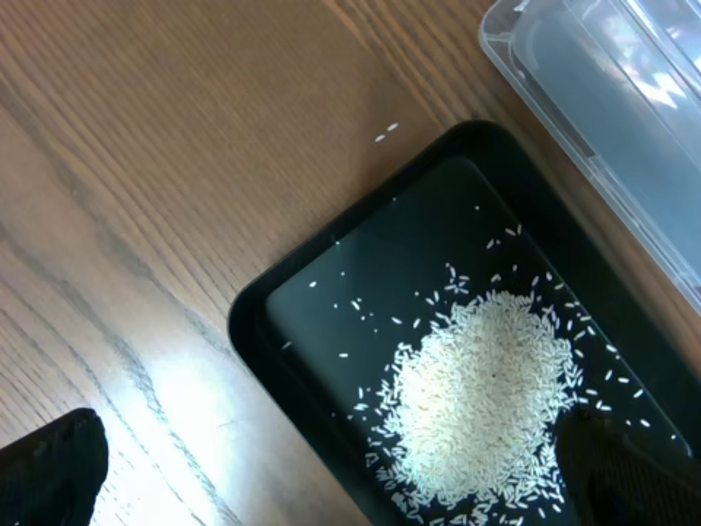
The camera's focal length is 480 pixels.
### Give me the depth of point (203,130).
28.5 cm

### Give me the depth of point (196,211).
28.3 cm

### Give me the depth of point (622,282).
28.9 cm

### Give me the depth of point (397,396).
28.8 cm

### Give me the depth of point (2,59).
27.7 cm

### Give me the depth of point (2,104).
27.6 cm

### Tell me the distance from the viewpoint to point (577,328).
29.9 cm

